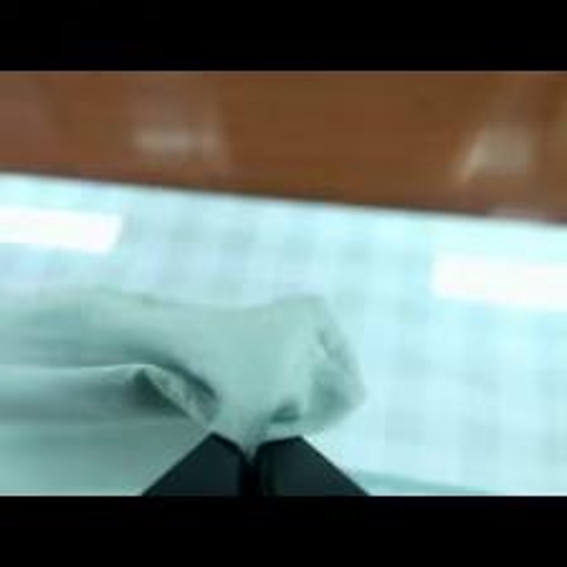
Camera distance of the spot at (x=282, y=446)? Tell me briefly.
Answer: About 16.1 cm.
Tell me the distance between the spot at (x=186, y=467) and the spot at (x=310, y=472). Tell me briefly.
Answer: Close to 3.1 cm.
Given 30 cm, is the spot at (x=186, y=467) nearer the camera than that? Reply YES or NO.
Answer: YES
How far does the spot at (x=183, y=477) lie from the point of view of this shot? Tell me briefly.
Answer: It's about 13.9 cm away.
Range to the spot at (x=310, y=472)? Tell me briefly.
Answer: About 14.3 cm from the camera.
